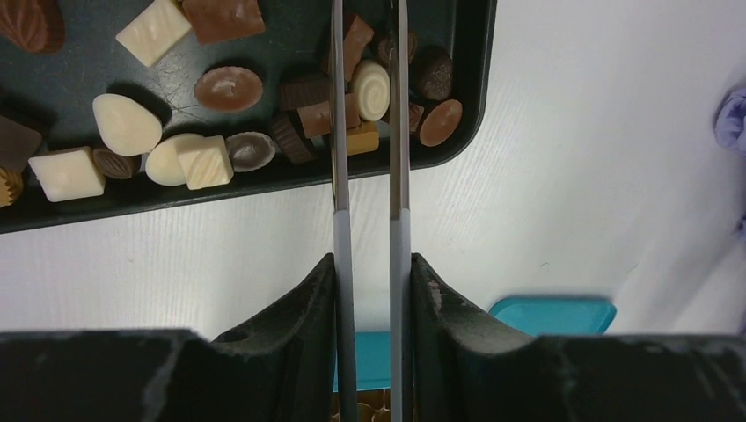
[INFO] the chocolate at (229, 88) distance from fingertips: 13.4cm
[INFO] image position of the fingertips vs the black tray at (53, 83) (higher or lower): Lower
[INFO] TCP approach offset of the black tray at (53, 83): 10.1cm
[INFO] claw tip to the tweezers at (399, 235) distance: 2.9cm
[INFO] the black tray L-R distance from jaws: Left by 17.1cm
